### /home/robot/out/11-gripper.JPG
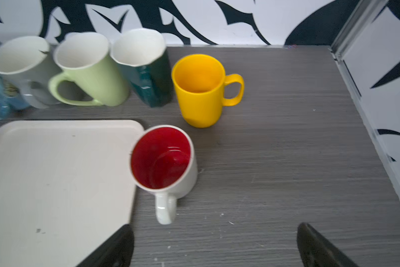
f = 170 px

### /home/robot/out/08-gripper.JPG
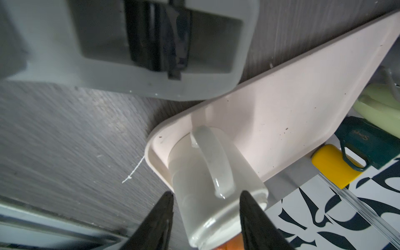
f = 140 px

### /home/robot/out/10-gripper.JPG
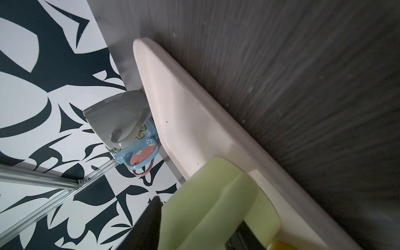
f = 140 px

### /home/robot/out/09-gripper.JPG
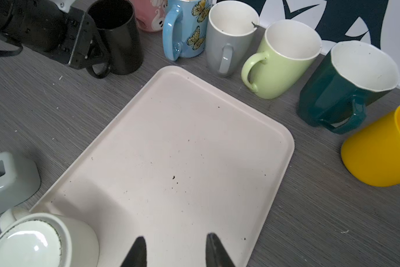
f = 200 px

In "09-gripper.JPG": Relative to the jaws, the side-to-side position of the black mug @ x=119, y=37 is 4.0 inches to the left.
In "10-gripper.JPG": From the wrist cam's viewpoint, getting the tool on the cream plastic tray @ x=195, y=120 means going up.
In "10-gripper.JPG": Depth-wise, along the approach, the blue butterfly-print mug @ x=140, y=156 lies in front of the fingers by 7.6 inches.
